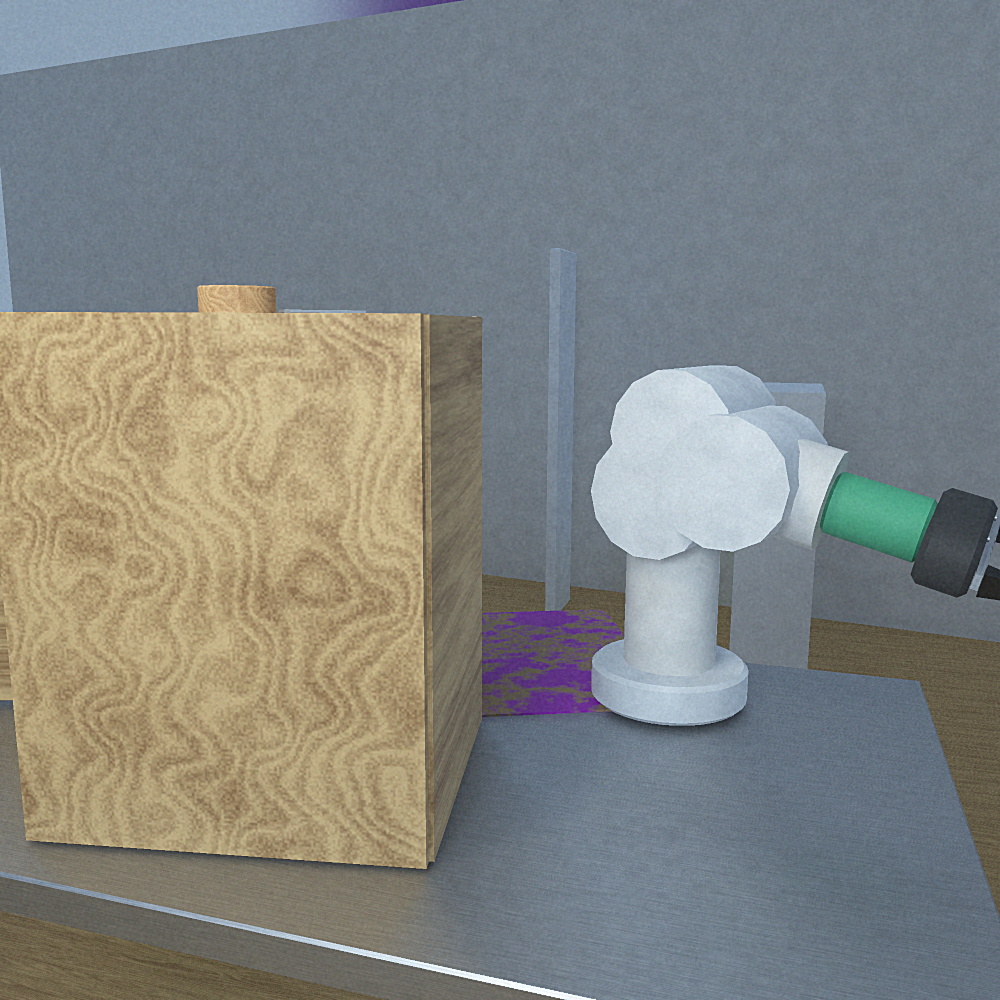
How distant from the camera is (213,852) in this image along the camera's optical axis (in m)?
0.613

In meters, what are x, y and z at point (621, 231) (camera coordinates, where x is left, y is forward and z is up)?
(-0.498, 3.878, 1.100)

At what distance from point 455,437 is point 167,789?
0.969 feet

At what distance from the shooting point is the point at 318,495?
0.561m

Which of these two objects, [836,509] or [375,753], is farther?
[836,509]

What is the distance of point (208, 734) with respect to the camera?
0.598 m

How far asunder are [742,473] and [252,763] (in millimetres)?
411

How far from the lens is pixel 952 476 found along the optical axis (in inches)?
137.32

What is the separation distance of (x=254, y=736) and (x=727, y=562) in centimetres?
349.3

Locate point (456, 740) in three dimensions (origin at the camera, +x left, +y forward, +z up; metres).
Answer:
(0.031, 0.684, -0.174)

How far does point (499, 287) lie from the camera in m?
4.156

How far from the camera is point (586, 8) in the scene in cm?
379.3

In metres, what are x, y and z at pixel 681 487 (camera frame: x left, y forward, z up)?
(-0.145, 0.756, 0.010)

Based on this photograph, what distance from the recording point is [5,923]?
6.046ft

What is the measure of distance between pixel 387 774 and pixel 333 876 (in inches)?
2.89

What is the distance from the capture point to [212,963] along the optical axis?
68.14 inches

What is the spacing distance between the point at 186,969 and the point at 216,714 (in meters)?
1.385

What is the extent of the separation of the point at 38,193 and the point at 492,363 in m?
2.962

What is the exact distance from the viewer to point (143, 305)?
507.7 cm

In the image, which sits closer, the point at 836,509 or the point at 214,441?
the point at 214,441

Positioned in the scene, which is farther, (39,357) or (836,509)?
(836,509)
